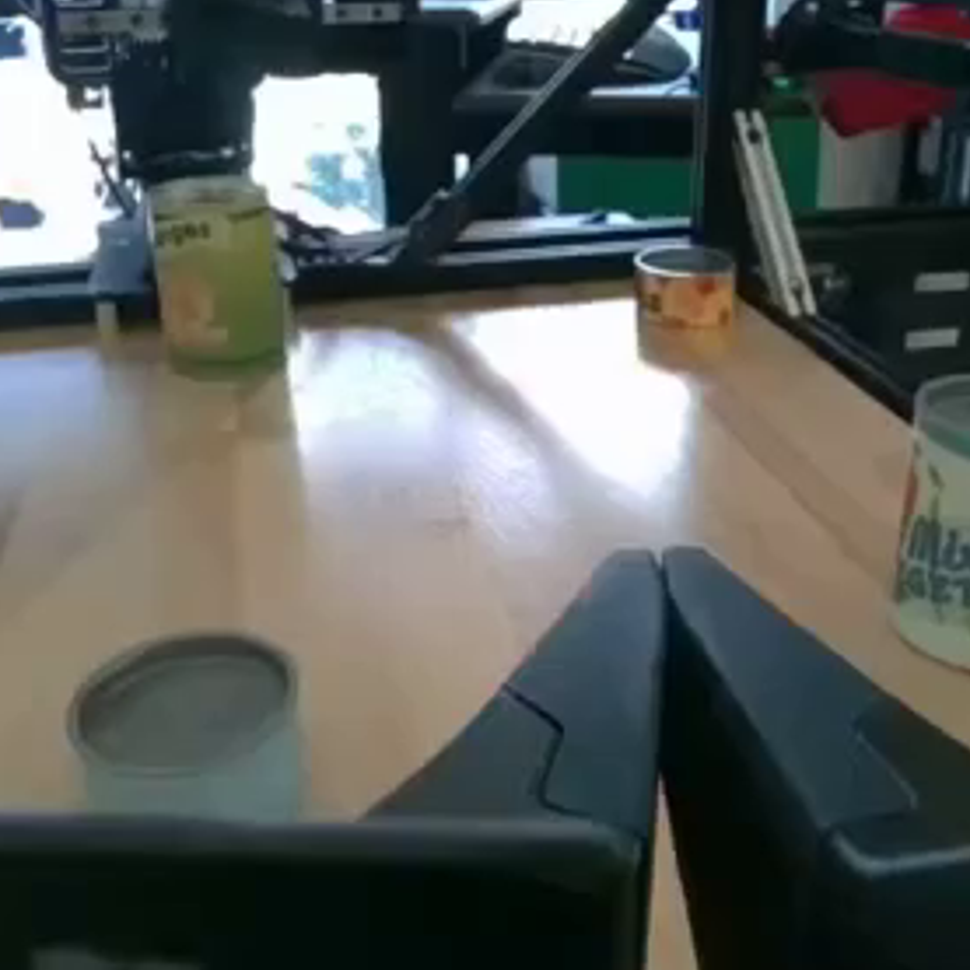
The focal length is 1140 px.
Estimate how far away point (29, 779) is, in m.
0.340
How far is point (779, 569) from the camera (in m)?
0.449
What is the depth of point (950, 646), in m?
0.390
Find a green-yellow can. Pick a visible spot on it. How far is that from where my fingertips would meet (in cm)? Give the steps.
Where the fingertips would meet: at (650, 598), depth ≈ 11.0 cm
Green-yellow can: at (222, 285), depth ≈ 60.7 cm
Ahead = object depth − fingertip depth = 60.7 − 11.0 = 49.7 cm
Right of the fingertips ≈ -18.3 cm
Down from the fingertips ≈ -8.1 cm
Distance = √(ahead² + right² + down²) = √(49.7² + (-18.3)² + (-8.1)²) = 53.6 cm
